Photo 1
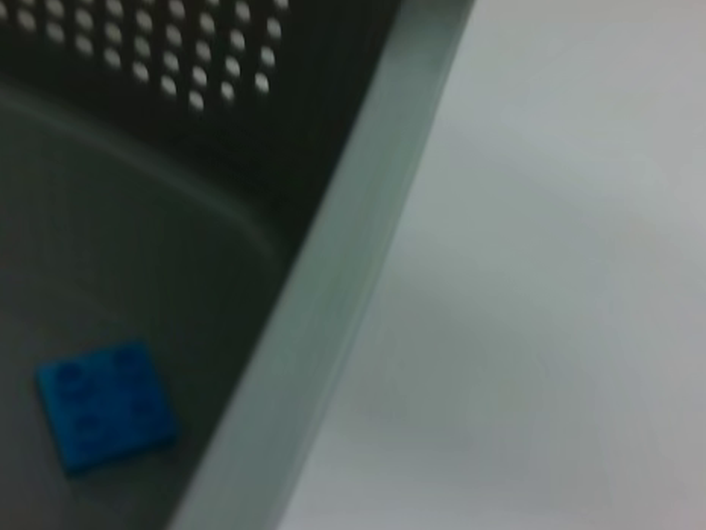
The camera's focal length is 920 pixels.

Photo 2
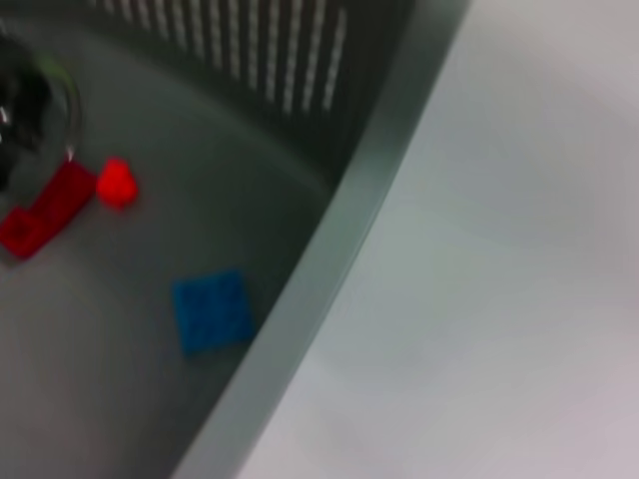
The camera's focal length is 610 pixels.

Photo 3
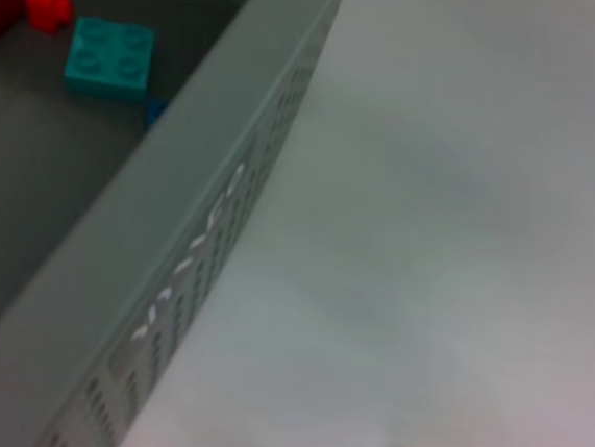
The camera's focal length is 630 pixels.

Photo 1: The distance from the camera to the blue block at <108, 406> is 0.255 m.
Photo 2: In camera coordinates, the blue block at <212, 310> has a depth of 0.268 m.
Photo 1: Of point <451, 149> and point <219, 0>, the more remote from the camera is point <451, 149>.
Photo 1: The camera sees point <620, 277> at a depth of 0.338 m.
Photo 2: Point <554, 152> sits 0.317 m from the camera.
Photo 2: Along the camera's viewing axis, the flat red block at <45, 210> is 0.275 m out.
